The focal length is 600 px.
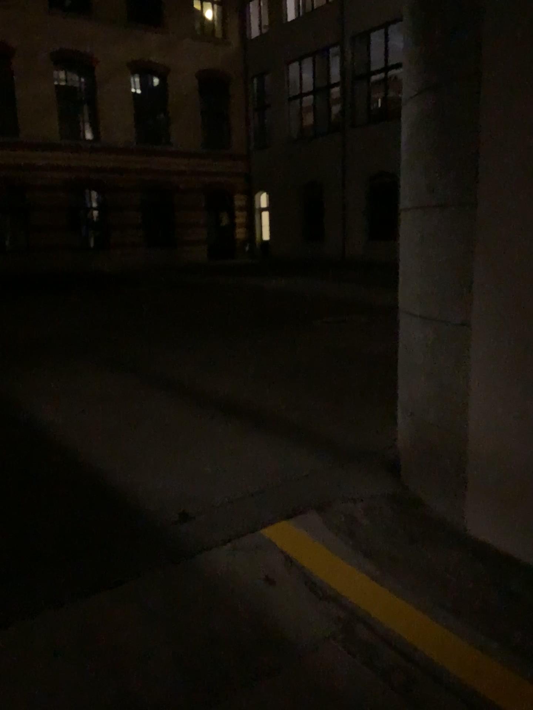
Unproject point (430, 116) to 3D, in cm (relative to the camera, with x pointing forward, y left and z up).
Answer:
(262, -73, 102)

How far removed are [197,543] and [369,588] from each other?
2.62ft

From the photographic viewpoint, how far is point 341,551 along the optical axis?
2605 millimetres

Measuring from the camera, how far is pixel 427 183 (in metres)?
2.69

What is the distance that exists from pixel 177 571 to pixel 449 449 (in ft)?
4.39

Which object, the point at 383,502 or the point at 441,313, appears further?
the point at 383,502

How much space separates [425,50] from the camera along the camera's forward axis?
264 centimetres

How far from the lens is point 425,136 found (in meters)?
2.68

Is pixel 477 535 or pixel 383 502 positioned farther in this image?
pixel 383 502

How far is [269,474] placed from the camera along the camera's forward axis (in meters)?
3.44

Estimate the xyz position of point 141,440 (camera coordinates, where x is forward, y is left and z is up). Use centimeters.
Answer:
(416, 86, -66)

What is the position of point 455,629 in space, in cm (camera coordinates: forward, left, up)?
(212, -68, -100)

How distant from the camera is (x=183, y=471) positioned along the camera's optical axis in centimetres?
356

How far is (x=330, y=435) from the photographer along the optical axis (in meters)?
4.05

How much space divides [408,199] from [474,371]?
2.97 feet

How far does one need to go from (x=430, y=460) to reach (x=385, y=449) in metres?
0.87

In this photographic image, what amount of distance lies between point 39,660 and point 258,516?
3.95 feet

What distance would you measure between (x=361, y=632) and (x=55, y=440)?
9.31ft

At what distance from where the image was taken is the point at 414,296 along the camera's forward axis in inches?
118

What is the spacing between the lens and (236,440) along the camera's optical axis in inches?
159
